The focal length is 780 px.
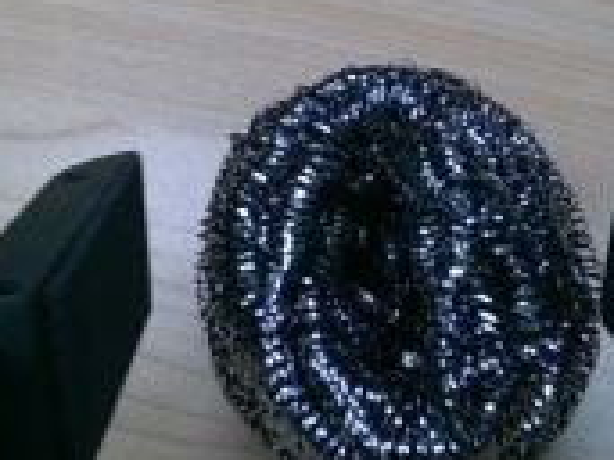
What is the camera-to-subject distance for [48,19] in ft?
0.55

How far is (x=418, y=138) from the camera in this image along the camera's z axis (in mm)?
98

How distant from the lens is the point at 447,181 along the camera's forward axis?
95 millimetres

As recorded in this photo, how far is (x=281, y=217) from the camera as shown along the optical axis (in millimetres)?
95

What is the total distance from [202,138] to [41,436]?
0.09 meters

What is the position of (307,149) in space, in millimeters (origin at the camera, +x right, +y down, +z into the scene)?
(0, -10, 97)

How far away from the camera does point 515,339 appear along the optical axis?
0.296 feet

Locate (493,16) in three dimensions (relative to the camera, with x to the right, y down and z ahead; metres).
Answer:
(0.039, -0.044, 0.159)

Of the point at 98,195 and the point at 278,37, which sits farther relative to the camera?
the point at 278,37

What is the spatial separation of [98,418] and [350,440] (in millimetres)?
28

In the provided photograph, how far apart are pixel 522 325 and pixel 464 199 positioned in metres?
0.02

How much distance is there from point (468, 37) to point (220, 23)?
0.05 m

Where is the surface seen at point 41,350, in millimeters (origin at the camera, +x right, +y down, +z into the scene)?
(-24, 11, 71)

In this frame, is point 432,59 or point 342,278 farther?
point 432,59

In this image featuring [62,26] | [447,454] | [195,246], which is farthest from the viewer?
[62,26]

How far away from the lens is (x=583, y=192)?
0.14 m

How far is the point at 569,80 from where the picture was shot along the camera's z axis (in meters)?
0.15

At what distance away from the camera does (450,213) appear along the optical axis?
0.308 ft

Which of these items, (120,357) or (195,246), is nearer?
(120,357)

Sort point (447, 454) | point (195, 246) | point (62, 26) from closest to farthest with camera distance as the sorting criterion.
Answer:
point (447, 454) < point (195, 246) < point (62, 26)

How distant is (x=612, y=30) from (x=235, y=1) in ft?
0.26

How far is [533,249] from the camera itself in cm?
9.3

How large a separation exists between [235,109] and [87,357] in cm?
8.2
